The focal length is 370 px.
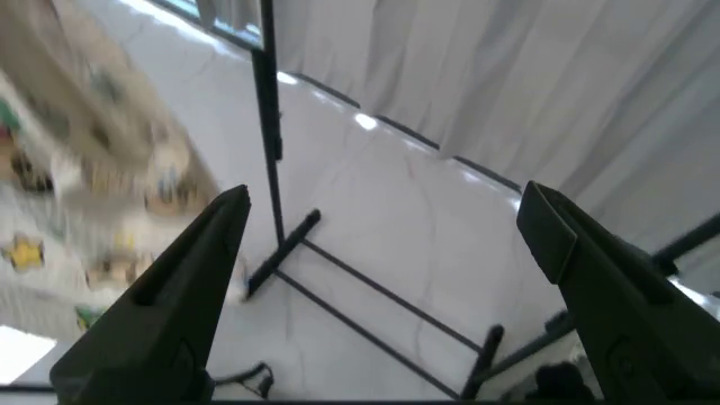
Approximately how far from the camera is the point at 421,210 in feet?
4.65

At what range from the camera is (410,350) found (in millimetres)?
1101

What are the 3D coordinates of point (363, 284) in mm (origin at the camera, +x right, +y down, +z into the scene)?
(22, 269, 1208)

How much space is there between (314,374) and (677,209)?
131.4cm

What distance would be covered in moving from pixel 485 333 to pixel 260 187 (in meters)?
0.94

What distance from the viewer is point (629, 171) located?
1155 millimetres

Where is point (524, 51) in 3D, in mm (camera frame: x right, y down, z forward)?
(556, -503, 1202)

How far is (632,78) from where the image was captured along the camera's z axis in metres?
1.07

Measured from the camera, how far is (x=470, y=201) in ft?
4.82

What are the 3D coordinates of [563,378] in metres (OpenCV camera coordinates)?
(0.361, 0.308, 0.633)

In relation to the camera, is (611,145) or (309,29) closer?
(611,145)

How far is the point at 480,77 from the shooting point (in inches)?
51.81

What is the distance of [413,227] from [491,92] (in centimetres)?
57.6

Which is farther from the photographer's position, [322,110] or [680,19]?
[322,110]

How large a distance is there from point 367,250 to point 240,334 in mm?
490

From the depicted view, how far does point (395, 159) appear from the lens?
5.112ft

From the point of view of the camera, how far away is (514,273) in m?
1.31

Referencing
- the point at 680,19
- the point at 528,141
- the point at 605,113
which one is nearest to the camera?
the point at 680,19

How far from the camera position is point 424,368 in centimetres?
107.5

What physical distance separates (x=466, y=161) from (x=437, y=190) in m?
0.21

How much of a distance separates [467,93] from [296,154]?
0.71 metres

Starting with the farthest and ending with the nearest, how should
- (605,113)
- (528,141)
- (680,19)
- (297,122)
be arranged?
1. (297,122)
2. (528,141)
3. (605,113)
4. (680,19)

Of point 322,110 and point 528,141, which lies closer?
point 528,141
